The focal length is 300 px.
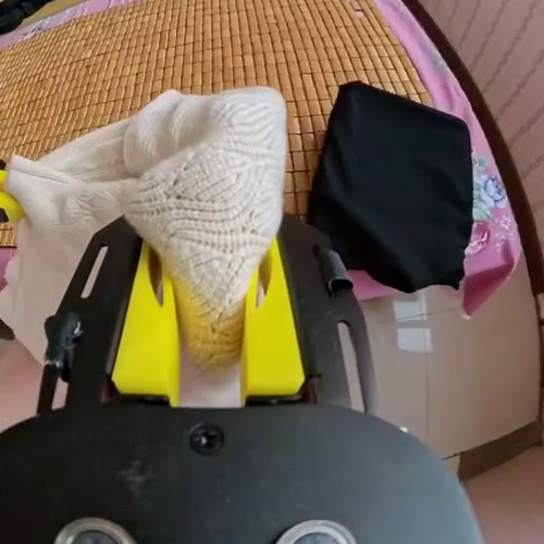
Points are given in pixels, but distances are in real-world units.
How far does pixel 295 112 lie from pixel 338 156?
0.14 metres

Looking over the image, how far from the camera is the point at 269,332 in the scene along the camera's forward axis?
0.249 ft

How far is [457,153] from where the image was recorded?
44.2 cm

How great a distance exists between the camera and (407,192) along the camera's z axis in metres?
0.43

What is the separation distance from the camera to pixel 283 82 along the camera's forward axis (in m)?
0.51

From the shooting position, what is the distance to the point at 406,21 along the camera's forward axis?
1.738ft

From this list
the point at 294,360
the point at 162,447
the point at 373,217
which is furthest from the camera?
the point at 373,217

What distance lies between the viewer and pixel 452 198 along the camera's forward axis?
434 mm

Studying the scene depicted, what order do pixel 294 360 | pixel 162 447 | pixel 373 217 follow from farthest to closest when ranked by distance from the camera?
pixel 373 217, pixel 294 360, pixel 162 447

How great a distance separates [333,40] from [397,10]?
0.23 meters

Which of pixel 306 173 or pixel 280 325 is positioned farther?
pixel 306 173

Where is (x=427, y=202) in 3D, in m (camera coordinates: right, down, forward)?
(0.237, -0.092, 0.429)

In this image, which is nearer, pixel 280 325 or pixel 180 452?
pixel 180 452

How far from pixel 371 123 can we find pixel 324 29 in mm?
311

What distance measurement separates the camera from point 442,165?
44.0 cm

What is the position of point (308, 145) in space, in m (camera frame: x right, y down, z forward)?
(0.067, -0.208, 0.483)

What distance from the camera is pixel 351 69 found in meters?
0.51

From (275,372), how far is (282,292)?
23 mm

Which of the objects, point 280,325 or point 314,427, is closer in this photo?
point 314,427

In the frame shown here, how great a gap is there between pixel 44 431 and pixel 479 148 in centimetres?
64.4

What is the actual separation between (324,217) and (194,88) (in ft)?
1.19

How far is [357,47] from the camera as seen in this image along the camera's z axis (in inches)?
20.39

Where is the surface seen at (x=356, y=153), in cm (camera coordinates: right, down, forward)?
(13.2, -17.0, 43.1)
